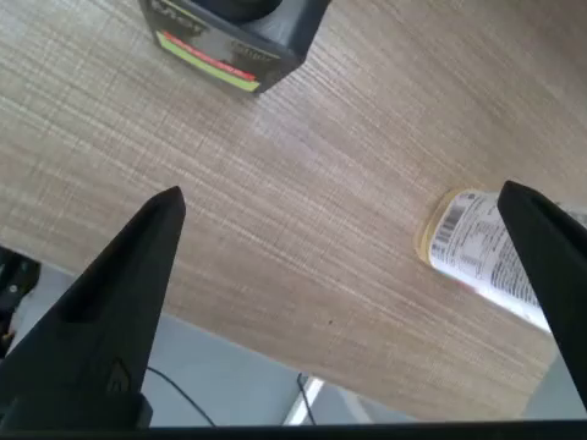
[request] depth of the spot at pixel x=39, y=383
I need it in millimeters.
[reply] 63
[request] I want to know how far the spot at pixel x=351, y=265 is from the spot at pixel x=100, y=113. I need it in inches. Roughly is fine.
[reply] 7
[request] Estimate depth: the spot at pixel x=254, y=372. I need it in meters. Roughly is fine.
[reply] 1.07
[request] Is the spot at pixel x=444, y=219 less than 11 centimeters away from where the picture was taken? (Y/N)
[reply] N
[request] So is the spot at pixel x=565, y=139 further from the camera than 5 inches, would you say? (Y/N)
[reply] Y
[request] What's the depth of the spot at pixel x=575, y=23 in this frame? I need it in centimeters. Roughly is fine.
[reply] 28
